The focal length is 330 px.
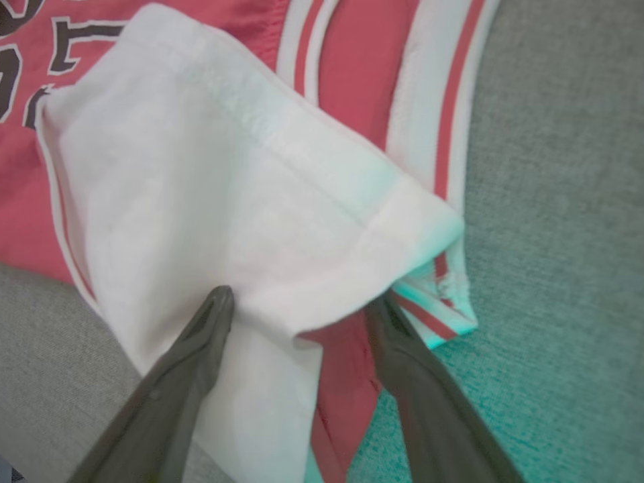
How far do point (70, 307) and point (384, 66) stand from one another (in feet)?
0.489

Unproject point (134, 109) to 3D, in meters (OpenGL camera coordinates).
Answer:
(-0.064, 0.045, -0.110)

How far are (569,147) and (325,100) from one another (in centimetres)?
7.0

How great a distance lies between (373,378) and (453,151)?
6.9 centimetres

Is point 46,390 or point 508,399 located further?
point 46,390

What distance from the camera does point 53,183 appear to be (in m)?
0.121

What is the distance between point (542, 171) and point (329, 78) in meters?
0.068

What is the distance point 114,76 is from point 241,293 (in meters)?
0.090

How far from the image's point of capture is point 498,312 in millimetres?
91

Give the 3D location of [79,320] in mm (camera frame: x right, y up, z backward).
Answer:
(-100, -32, -124)

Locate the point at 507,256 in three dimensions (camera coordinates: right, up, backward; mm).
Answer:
(50, -4, -93)

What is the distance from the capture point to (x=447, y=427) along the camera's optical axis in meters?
0.063

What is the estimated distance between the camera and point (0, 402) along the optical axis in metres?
0.138

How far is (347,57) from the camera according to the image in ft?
0.362

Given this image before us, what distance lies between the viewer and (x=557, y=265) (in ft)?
0.297

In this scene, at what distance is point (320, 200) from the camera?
0.103 meters

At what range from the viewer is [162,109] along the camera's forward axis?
10.8 cm

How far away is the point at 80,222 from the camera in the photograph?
114 mm

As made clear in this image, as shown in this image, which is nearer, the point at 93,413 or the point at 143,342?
the point at 143,342

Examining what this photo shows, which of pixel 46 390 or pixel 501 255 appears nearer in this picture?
pixel 501 255

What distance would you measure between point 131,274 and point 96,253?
1.7 cm
